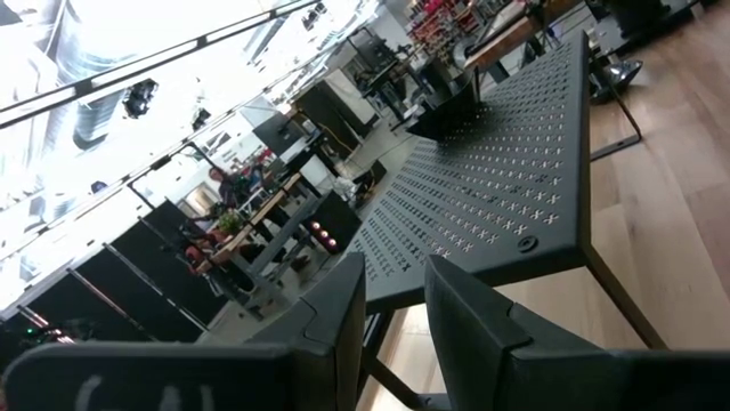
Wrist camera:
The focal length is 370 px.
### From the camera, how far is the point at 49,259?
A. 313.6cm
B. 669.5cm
A

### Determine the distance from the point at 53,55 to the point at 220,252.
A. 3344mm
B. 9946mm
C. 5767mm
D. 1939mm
D

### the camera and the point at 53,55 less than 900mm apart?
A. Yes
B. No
B

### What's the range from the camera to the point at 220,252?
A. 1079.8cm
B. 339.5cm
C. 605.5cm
B

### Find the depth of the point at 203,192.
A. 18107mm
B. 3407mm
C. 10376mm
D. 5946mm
B

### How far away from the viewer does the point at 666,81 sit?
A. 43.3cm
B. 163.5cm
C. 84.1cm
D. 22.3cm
A

